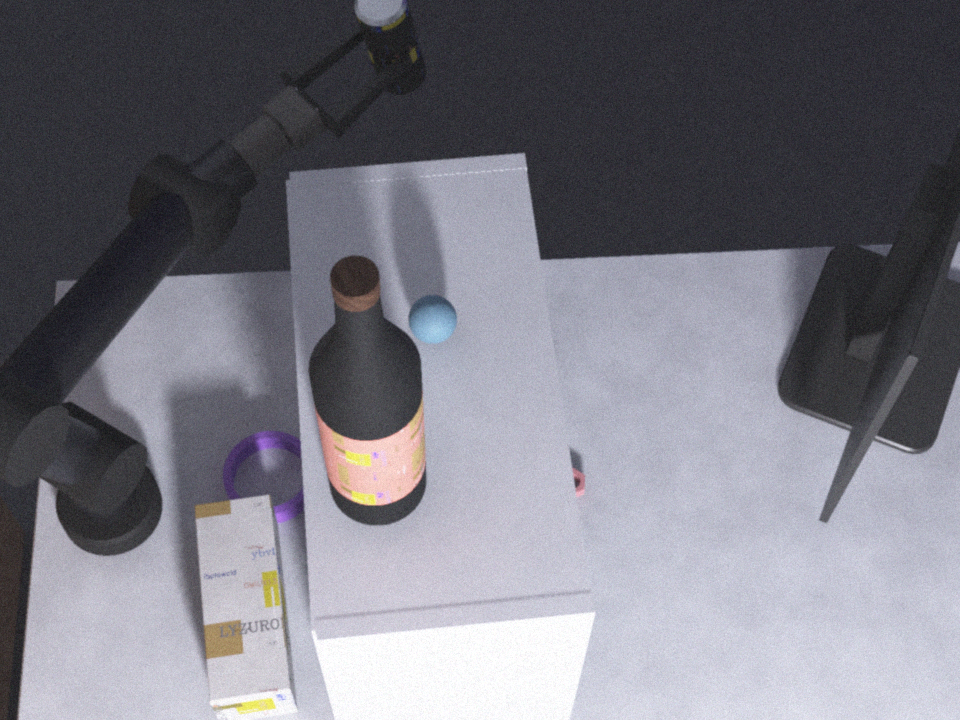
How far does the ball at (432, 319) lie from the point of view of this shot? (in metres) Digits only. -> 1.2
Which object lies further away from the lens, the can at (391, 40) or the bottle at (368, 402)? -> can
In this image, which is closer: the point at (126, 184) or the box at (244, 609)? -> box at (244, 609)
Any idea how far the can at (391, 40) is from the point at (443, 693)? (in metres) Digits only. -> 0.7
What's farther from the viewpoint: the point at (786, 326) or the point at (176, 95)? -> point at (176, 95)
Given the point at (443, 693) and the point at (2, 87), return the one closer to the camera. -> point at (443, 693)
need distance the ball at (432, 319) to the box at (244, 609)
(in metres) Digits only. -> 0.4
